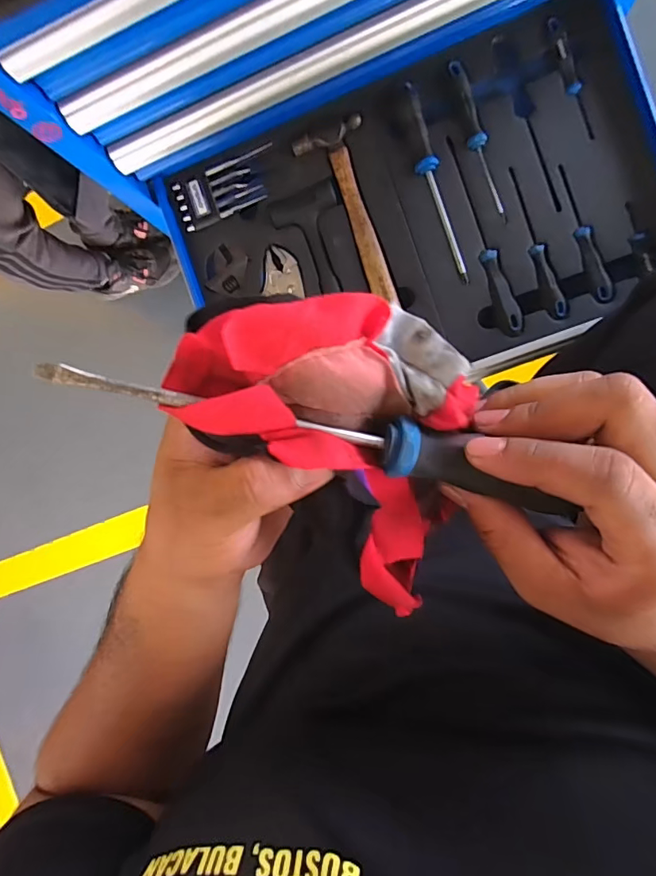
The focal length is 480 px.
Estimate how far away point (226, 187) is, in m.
0.651
